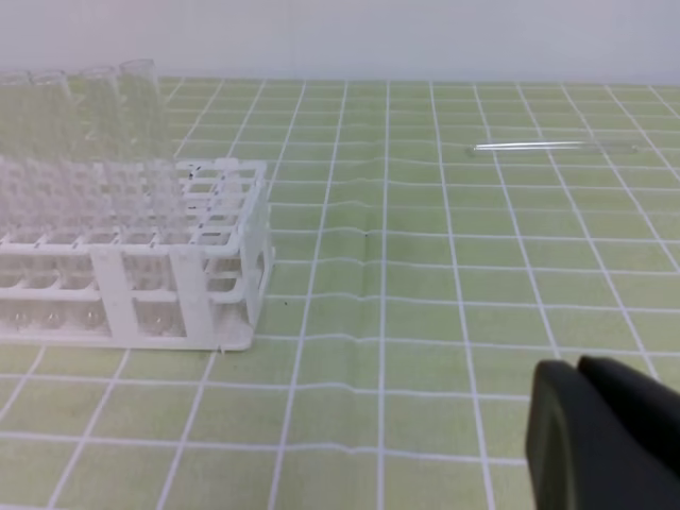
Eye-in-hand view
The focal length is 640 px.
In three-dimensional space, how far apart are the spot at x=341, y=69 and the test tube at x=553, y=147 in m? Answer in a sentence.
It's about 0.289m.
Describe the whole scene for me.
A green surface marked with a grid of white lines fills most of the view, with a pale wall or backdrop behind it. On the left is a white rack holding several clear tubes upright, and another clear tube lies on its side toward the back right. A dark, blurry part, probably the gripper, pokes in at the lower right corner.
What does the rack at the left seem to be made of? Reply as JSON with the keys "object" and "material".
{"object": "rack", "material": "white plastic"}
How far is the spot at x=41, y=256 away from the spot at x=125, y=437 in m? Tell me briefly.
Roughly 0.102m.
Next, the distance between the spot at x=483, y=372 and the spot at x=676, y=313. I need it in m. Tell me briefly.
Somewhere around 0.132m.
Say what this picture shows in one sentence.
A white rack of clear tubes stands on a green gridded mat, with one more clear tube lying flat farther back and a dark gripper part at the lower right.
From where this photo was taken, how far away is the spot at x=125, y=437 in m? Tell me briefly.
0.310m, roughly.
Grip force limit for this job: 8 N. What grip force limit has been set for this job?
8 N
